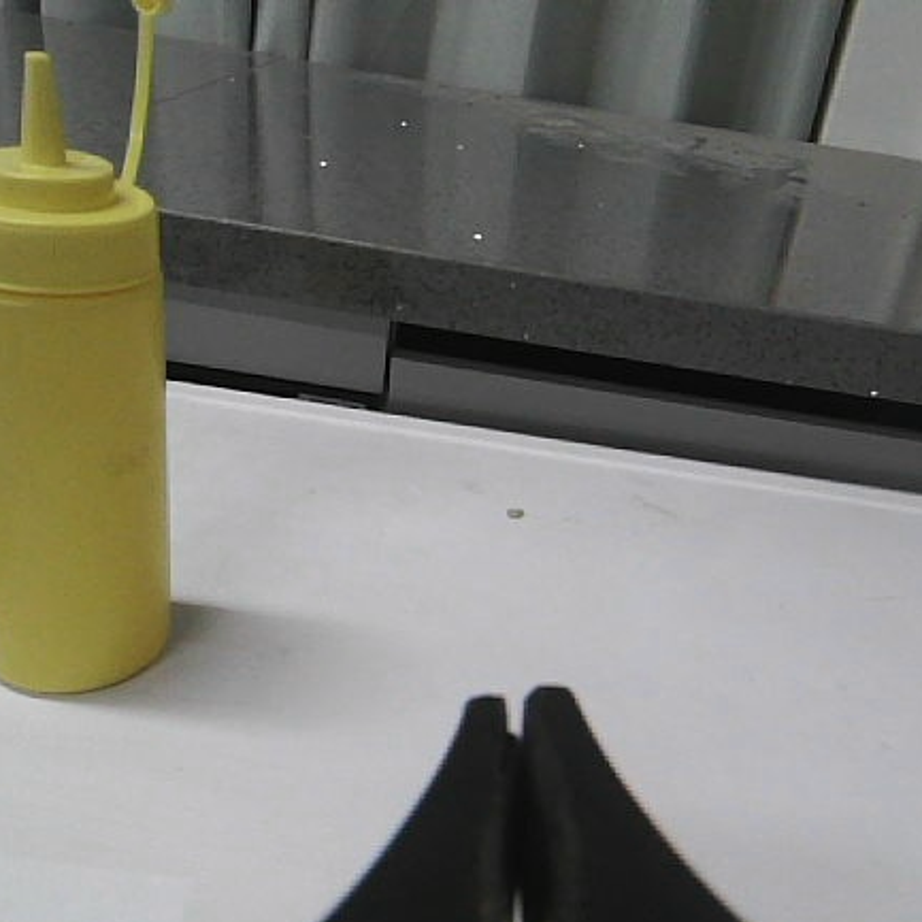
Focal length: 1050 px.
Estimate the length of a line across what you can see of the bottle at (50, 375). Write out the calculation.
Physical size ≈ 19.8 cm
Endpoints: (39, 53), (62, 692)
Size in pixels = sqrt((62 - 39)^2 + (692 - 53)^2) = 639 px
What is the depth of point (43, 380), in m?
0.301
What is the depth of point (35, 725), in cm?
34.2
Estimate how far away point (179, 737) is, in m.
0.348
